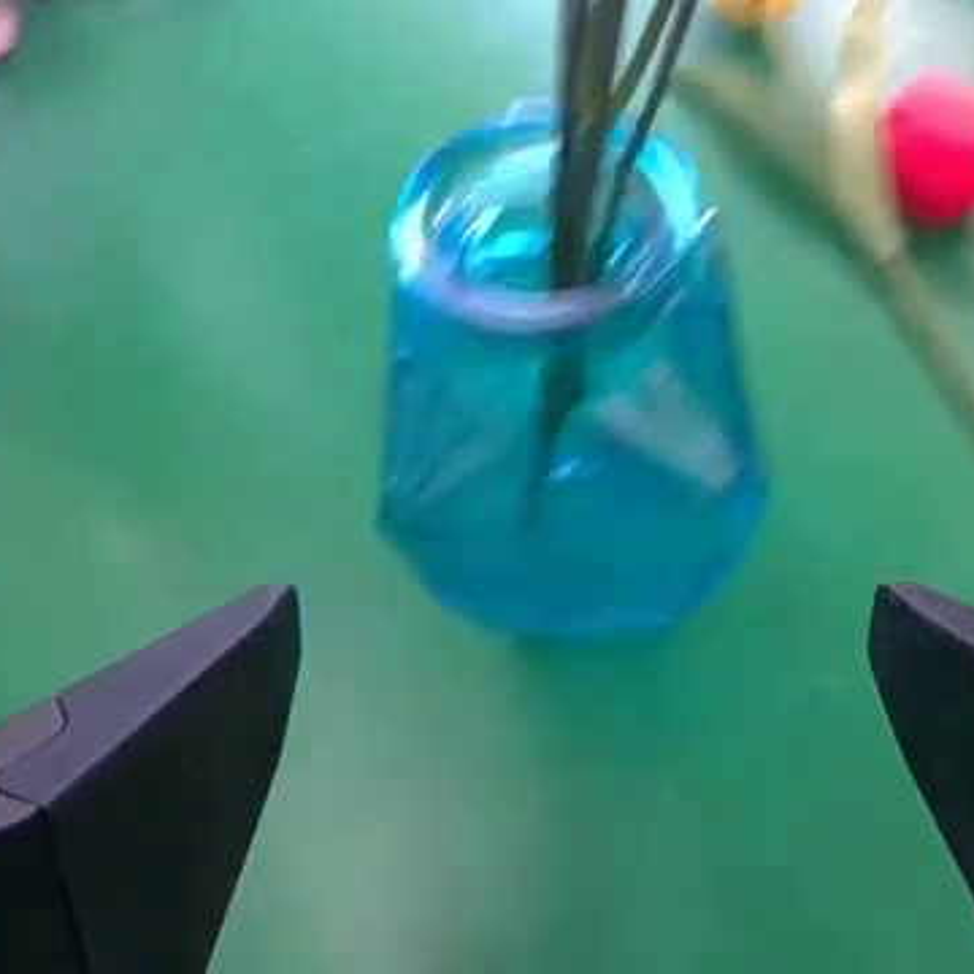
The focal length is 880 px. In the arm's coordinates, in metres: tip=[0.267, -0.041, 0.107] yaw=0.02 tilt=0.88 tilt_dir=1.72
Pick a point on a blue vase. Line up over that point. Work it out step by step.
Blue vase: pixel (572, 464)
Spot straight below the gripper: (645, 794)
Error right in the picture ≈ -0.006 m
Error up in the picture ≈ 0.038 m
Picture right, in the arm's axes = (cos(yaw), sin(yaw)) = (cos(0.02), sin(0.02)) = (1.000, 0.020)
Picture up, in the arm's axes = (-sin(yaw), cos(yaw)) = (-0.020, 1.000)
Move = error right × picture right + error up × picture up = -0.006 × (1.000, 0.020) + 0.038 × (-0.020, 1.000) = (-0.007, 0.038) m
Target = tip + move = (0.267, -0.041) + (-0.007, 0.038) = (0.260, -0.003) m
Distance to move = √((-0.007)² + 0.038²) = 0.039 m
Already lined up (within 0.02 m)? 0.039 ≥ 0.02, so no
